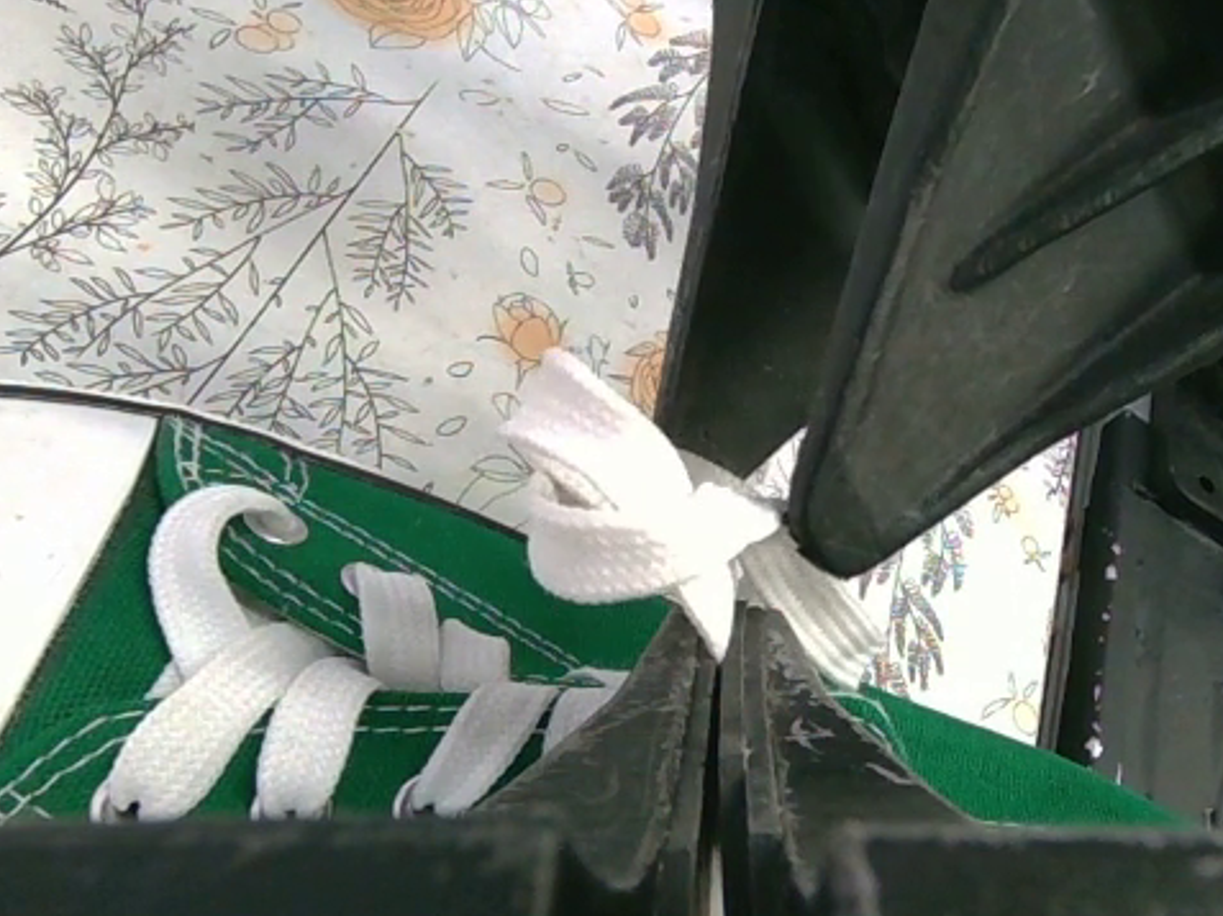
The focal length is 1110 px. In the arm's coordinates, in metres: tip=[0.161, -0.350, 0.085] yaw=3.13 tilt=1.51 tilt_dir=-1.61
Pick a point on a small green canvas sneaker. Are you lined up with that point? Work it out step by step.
Small green canvas sneaker: at (37, 604)
Going straight down, the gripper lands at: (733, 632)
Offset right in the picture: about -0.085 m
Offset up in the picture: about -0.002 m
Picture right, in the arm's axes = (cos(yaw), sin(yaw)) = (cos(3.13), sin(3.13)) = (-1.000, 0.012)
Picture up, in the arm's axes = (-sin(yaw), cos(yaw)) = (-0.012, -1.000)
Move = offset right * picture right + offset up * picture up = -0.085 * (-1.000, 0.012) + (-0.002) * (-0.012, -1.000) = (0.085, 0.001) m
New position = tip + move = (0.161, -0.350) + (0.085, 0.001) = (0.246, -0.349) m
Distance to move = sqrt(0.085^2 + 0.001^2) = 0.085 m
Lined up (within 0.02 m)? 0.085 >= 0.02, so no
